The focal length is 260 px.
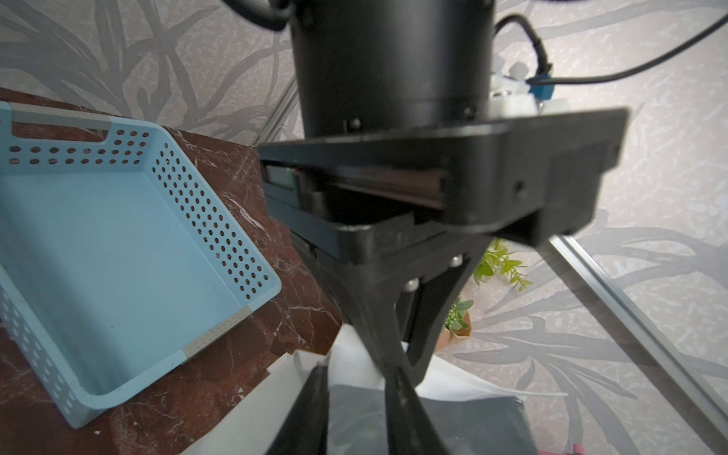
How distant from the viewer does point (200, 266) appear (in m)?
0.369

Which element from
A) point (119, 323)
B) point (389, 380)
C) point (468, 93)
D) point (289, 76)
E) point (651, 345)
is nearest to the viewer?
point (468, 93)

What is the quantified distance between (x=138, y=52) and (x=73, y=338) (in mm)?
459

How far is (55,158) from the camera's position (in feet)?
0.973

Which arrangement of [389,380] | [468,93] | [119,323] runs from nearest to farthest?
[468,93] < [389,380] < [119,323]

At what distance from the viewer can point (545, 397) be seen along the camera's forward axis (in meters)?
0.504

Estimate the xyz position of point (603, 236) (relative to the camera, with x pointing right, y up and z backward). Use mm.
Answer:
(406, -15, -449)

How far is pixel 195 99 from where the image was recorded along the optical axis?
22.28 inches

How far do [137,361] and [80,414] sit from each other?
0.068 m

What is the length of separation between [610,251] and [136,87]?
899mm

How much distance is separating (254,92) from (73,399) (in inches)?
25.14

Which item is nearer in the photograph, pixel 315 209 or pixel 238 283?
pixel 315 209

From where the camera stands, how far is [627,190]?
1.415 feet

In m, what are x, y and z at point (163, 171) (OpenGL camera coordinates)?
(-0.306, 0.079, -0.385)

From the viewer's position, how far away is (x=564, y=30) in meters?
0.451

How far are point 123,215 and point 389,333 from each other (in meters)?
0.419

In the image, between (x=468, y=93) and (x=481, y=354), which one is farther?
(x=481, y=354)

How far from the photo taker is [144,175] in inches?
15.45

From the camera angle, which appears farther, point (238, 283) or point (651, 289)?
point (651, 289)

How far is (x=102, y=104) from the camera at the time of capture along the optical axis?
1.526ft

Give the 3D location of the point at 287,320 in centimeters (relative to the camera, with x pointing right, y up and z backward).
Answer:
(-12.8, -14.4, -42.4)

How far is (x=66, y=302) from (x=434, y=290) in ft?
1.170

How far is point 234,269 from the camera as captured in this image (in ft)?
1.218
